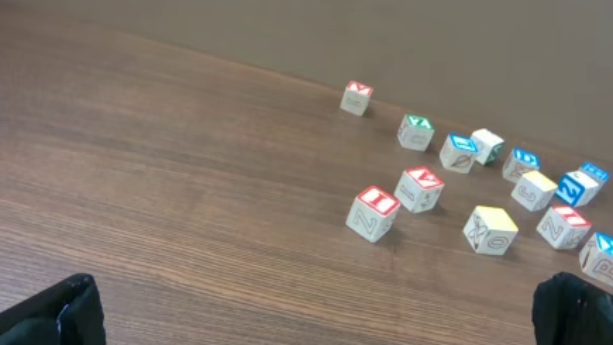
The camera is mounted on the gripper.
What's the distance from the claw tips to the red-lettered wooden cube at (374, 210)?
(A) 0.09 m (B) 0.47 m (C) 0.28 m (D) 0.16 m
(C)
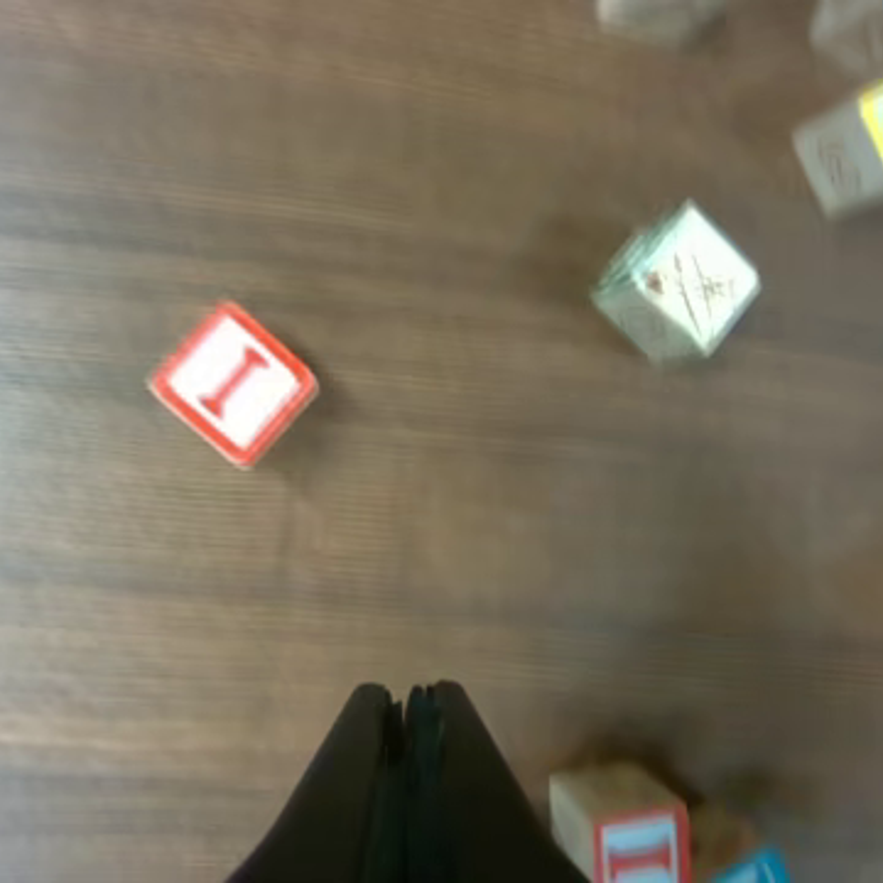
What's the distance from the claw tips to the small wooden cube at (683, 283)?
(A) 0.17 m (B) 0.04 m (C) 0.08 m (D) 0.36 m
(A)
